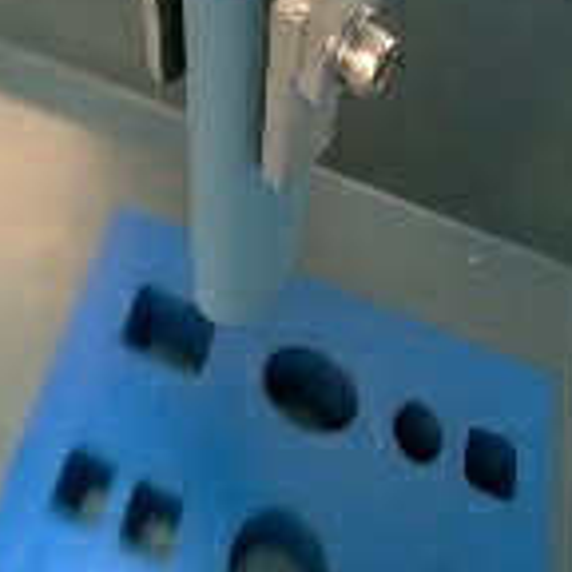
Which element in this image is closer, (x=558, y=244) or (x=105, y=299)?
(x=105, y=299)

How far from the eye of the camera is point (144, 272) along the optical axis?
312 mm

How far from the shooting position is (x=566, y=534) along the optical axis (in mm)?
340

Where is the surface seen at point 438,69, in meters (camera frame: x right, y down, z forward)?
(0.086, -0.093, 0.360)

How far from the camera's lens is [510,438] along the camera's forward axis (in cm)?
30.2

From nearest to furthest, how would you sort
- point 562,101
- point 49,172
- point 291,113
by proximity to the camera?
point 291,113 < point 562,101 < point 49,172

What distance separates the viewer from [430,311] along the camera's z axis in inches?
15.05

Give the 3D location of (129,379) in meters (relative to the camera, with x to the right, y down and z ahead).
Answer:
(-0.074, 0.033, 0.288)

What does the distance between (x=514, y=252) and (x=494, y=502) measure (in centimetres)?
15.4

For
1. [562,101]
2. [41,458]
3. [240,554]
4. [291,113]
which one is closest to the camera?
[291,113]

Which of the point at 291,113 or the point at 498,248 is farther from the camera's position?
the point at 498,248

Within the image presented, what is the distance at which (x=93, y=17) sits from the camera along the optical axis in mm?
393

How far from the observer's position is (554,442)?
14.20 inches

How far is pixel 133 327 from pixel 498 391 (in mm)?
179

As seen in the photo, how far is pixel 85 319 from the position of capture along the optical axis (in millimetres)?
297

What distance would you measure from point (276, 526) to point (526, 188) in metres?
0.21

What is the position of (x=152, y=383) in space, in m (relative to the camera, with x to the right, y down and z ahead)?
(-0.063, 0.034, 0.289)

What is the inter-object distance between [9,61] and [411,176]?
28.6 cm

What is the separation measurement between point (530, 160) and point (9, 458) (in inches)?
12.46

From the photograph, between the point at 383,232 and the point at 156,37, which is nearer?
the point at 156,37

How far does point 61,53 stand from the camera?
1.364 ft

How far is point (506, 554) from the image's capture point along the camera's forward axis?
0.28 metres

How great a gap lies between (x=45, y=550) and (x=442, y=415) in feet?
0.60
